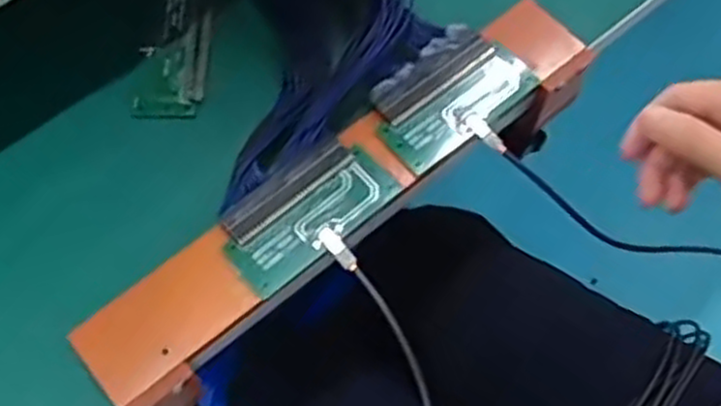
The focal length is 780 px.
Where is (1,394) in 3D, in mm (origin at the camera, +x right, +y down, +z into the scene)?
(-190, 101, 401)

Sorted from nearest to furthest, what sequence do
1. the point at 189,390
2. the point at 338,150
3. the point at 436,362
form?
the point at 189,390 < the point at 338,150 < the point at 436,362

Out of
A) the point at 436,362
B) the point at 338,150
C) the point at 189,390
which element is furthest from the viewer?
the point at 436,362

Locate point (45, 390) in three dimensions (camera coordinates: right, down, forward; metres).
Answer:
(-0.169, 0.100, 0.407)

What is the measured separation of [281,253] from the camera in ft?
1.35

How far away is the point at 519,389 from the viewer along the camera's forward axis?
598 mm

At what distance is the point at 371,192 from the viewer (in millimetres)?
428

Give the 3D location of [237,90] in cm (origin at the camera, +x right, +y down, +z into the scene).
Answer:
(-7.4, -6.8, 46.5)

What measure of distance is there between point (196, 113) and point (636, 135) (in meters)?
0.25

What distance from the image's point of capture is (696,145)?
40.5 cm

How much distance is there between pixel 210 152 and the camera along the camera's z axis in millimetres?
450

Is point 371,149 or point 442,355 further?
point 442,355

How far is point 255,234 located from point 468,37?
0.17 m

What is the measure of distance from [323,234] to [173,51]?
158 millimetres

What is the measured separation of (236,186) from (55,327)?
12.5cm

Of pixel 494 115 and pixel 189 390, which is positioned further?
pixel 494 115

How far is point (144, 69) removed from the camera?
47.2 centimetres

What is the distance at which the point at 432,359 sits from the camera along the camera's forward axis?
0.59 meters

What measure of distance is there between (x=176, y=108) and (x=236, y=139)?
0.138 ft

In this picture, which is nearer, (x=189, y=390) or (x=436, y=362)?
(x=189, y=390)

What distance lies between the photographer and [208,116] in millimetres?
459

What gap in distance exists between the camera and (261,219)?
16.49 inches
